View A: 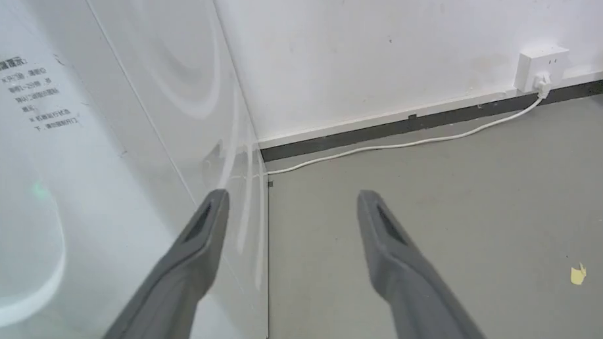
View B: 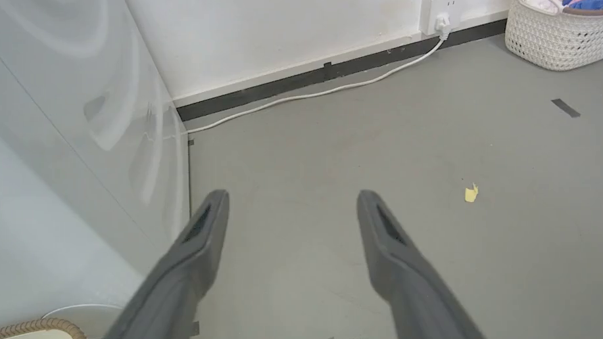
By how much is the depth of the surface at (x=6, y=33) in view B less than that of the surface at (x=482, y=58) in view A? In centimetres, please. 52.9cm
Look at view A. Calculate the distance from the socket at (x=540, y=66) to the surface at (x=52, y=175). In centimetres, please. 92.9cm
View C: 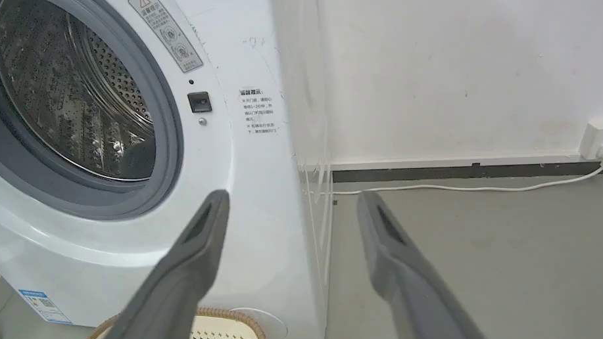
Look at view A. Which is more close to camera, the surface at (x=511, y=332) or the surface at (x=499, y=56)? The surface at (x=511, y=332)
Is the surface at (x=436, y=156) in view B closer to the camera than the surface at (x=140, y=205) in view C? No
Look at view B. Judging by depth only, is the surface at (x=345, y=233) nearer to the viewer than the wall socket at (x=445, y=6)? Yes
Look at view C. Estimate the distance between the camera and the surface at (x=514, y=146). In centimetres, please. 86.5cm
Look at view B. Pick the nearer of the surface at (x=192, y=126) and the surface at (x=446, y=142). The surface at (x=446, y=142)
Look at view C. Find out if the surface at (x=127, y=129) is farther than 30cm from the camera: Yes
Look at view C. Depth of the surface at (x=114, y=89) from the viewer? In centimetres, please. 65.7cm
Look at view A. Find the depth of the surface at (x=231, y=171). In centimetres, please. 48.3cm
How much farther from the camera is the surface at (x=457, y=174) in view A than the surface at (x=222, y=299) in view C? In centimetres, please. 22.3cm
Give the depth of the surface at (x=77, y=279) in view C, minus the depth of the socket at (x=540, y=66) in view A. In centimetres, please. -22.5cm
